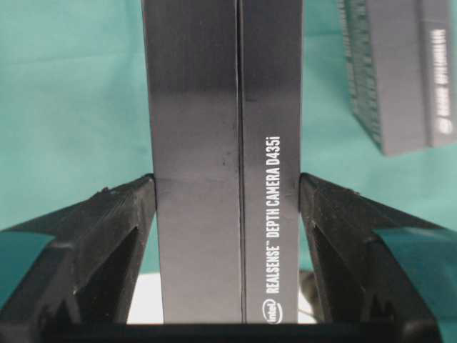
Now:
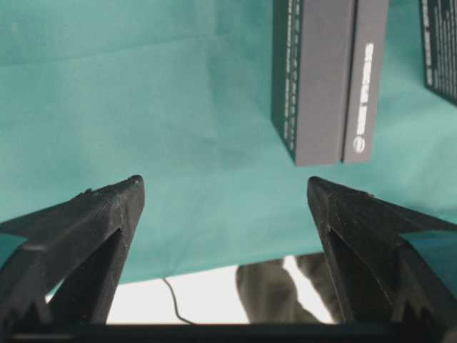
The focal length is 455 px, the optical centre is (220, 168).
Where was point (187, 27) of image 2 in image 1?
[116, 44]
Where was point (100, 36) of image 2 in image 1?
[38, 47]
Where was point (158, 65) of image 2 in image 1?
[91, 76]
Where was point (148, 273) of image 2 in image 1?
hidden
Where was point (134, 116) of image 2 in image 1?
[70, 122]
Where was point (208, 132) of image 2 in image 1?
[138, 142]
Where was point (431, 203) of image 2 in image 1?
hidden
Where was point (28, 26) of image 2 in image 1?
out of view
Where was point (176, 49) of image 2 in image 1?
[107, 63]
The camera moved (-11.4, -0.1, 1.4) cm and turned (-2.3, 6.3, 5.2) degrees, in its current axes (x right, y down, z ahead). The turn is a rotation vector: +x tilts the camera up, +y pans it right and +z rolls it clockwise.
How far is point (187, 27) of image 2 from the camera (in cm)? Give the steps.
Match in image 1: (116, 44)
Lens distortion: small
Without the rotation = (116, 44) rotated by (2.3, -6.3, -5.2) degrees = (48, 32)
Disparity in x = 48 − 187 = -139 px
Pixels from centre = 48 − 220 = -172 px
Depth = (focal length × move right − pixels from centre × move ahead) ÷ disparity = (455 × (-11.4) − (-172) × 1.4) ÷ (-139) = (-5187 − (-240.8)) ÷ (-139) = -4946.2 ÷ (-139) = 35.6 cm
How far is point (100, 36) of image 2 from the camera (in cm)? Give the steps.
Match in image 1: (38, 47)
Lens distortion: small
Without the rotation = (38, 47) rotated by (2.3, -6.3, -5.2) degrees = (-37, 41)
Disparity in x = -37 − 100 = -137 px
Pixels from centre = -37 − 220 = -257 px
Depth = (focal length × move right − pixels from centre × move ahead) ÷ disparity = (455 × (-11.4) − (-257) × 1.4) ÷ (-137) = (-5187 − (-359.8)) ÷ (-137) = -4827.2 ÷ (-137) = 35.2 cm
